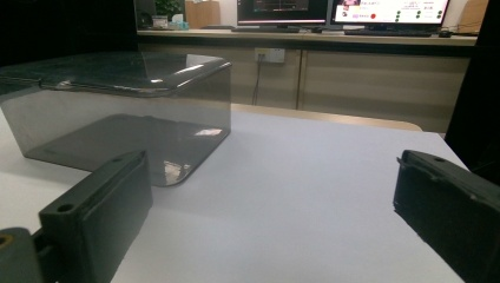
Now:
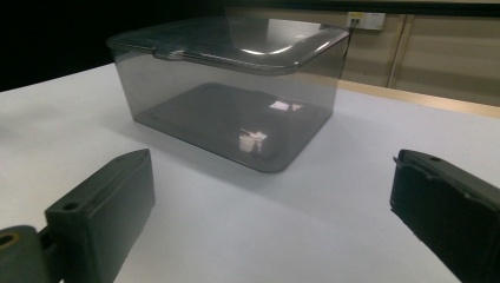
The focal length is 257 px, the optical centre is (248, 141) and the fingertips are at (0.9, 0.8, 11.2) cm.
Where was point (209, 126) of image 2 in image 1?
[108, 152]
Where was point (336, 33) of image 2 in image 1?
[222, 62]
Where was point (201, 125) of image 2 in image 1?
[100, 152]
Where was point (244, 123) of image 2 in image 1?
[142, 145]
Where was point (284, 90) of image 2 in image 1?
[175, 112]
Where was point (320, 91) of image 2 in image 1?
[215, 113]
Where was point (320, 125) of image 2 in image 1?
[218, 142]
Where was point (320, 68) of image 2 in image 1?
[210, 93]
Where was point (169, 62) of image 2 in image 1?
[58, 92]
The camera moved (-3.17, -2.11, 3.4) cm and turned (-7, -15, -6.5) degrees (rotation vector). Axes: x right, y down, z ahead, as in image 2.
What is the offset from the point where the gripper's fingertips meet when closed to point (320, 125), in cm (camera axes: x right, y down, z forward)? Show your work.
In image 1: (218, 142)
Lens distortion: small
Corrected for the turn = (218, 142) rotated by (7, 15, 6.5) degrees = (288, 111)
Parallax in x = 288 - 320 = -32 px
Pixels from centre = 288 - 248 = 40 px
Depth = (focal length * move right - pixels from centre * move ahead) / parallax = (257 * (-3.17) - 40 * 3.4) / (-32) = (-814.69 - 136) / (-32) = -950.69 / (-32) = 29.7 cm
Right of the camera = (x - centre x) * depth / focal length = (320 - 248) * 29.7 / 257 = 8.3 cm
Down from the camera = (y - centre y) * depth / focal length = (125 - 141) * 29.7 / 257 = -1.8 cm
Offset = (right, down, depth) - fingertips = (8.3, -1.8, 29.7) - (0.9, 0.8, 11.2) = (7.4, -2.6, 18.5) cm
If I closed now, would that point be between the fingertips? no
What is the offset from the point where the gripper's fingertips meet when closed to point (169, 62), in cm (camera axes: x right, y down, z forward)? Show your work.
In image 1: (58, 92)
Lens distortion: small, but the parallax is too slight for a reliable depth
Depth by eye ~ 24.3 cm
Right of the camera = (x - centre x) * depth / focal length = (169 - 248) * 24.3 / 257 = -7.5 cm
Down from the camera = (y - centre y) * depth / focal length = (62 - 141) * 24.3 / 257 = -7.5 cm
Offset = (right, down, depth) - fingertips = (-7.5, -7.5, 24.3) - (0.9, 0.8, 11.2) = (-8.4, -8.3, 13.1) cm
If I closed now, would that point be between the fingertips? no
